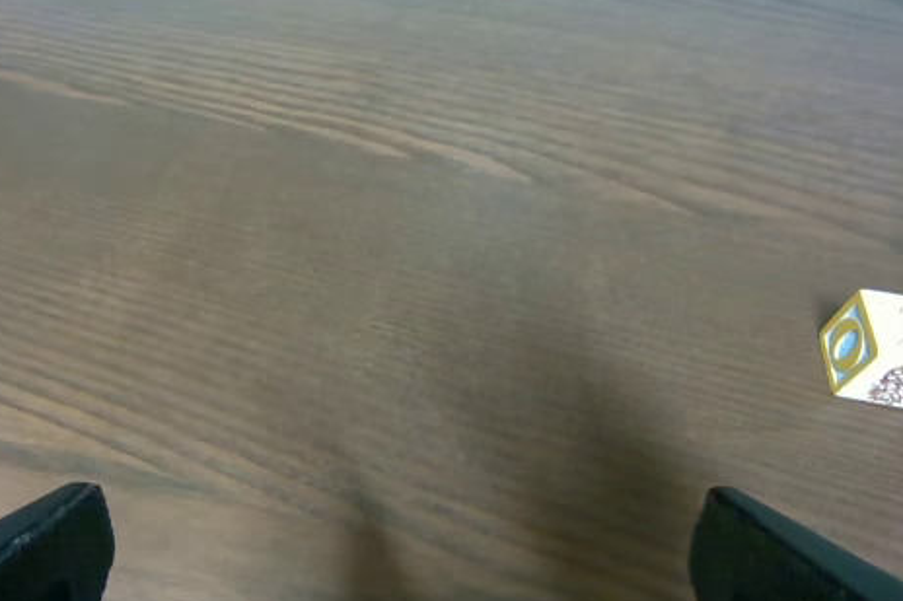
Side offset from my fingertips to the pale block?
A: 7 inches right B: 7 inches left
A
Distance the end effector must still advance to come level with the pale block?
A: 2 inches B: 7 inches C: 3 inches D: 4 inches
D
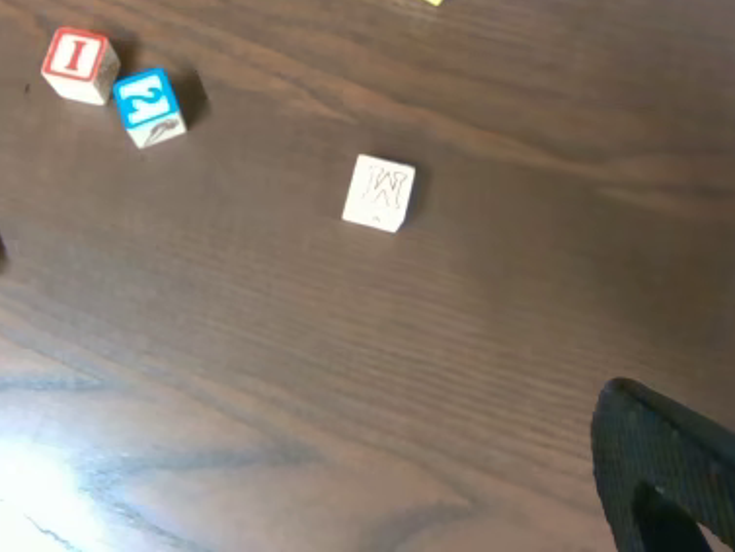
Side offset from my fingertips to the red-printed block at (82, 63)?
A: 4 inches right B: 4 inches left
B
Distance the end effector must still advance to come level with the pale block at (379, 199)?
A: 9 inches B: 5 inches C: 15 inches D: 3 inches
A
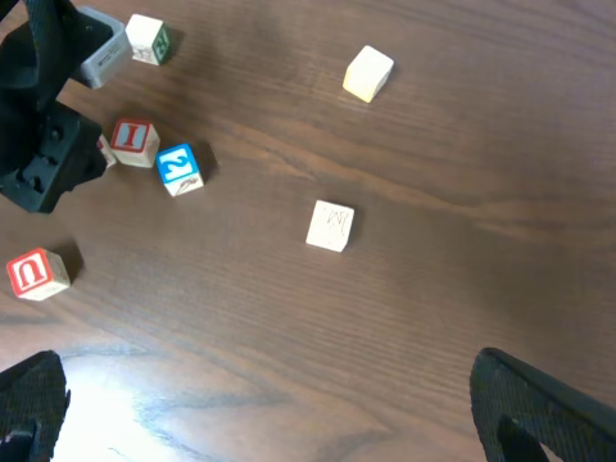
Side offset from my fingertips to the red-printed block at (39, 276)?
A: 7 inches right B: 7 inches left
B
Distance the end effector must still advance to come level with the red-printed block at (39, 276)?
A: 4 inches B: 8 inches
B
